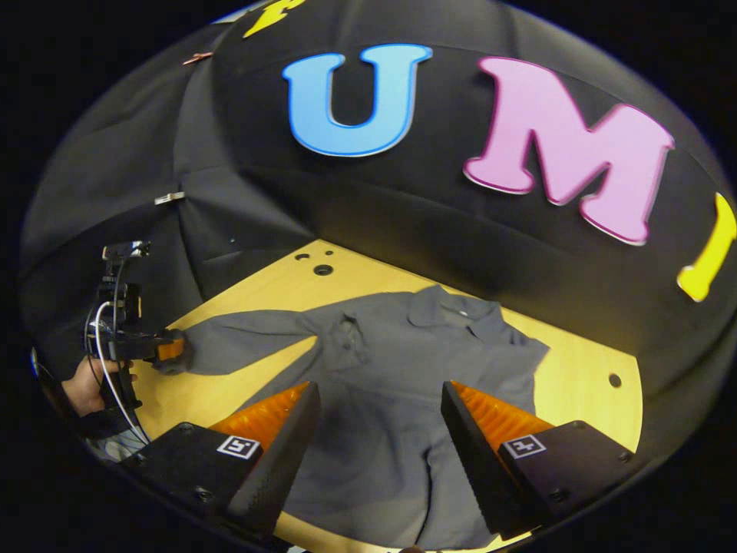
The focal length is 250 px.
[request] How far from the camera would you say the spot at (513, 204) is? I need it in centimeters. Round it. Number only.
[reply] 37
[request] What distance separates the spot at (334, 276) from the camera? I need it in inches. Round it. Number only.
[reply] 26
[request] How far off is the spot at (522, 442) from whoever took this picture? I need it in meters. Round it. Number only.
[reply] 0.06
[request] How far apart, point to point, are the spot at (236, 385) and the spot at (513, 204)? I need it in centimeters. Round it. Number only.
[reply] 60
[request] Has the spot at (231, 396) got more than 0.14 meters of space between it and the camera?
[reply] yes
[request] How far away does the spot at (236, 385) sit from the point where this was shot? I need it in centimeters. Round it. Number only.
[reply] 34
